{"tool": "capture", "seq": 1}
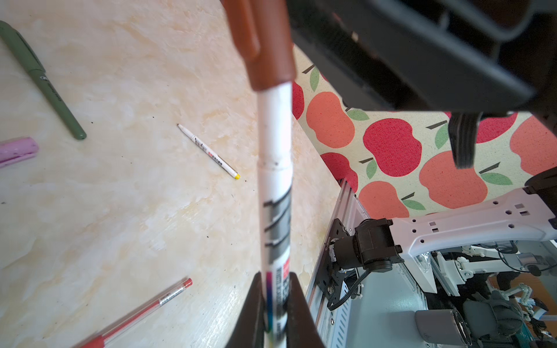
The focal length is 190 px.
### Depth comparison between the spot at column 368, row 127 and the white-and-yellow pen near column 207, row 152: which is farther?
The spot at column 368, row 127.

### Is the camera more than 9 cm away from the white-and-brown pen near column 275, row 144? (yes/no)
No.

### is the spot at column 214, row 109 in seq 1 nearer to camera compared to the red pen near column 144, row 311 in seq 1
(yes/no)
No.

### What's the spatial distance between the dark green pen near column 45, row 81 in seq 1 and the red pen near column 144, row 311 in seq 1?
25.5 cm.

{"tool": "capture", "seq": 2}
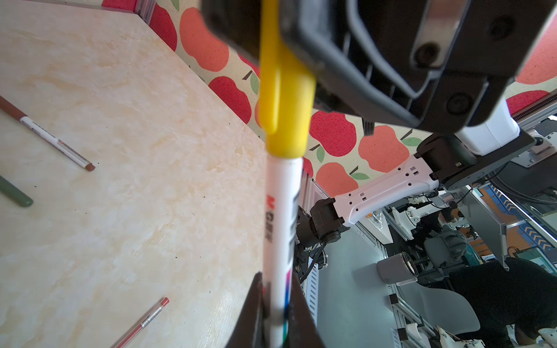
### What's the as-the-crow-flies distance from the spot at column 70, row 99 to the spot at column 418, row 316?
117.5 cm.

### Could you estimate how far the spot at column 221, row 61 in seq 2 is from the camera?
66.6 cm.

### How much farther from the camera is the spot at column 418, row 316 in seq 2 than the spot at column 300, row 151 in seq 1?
16.7 cm.

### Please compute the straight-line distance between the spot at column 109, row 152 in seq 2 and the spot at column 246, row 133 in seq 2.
38.5 cm.

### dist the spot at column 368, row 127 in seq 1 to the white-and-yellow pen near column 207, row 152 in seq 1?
51.0 cm.

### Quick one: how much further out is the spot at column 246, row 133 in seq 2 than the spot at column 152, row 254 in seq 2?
35.8 cm.

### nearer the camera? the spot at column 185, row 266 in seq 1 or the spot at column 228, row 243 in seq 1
The spot at column 185, row 266 in seq 1.

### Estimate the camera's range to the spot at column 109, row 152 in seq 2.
33.0 cm.

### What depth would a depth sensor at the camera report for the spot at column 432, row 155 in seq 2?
36.9 cm.

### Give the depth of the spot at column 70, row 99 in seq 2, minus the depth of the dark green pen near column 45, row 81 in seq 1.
11.9 cm.

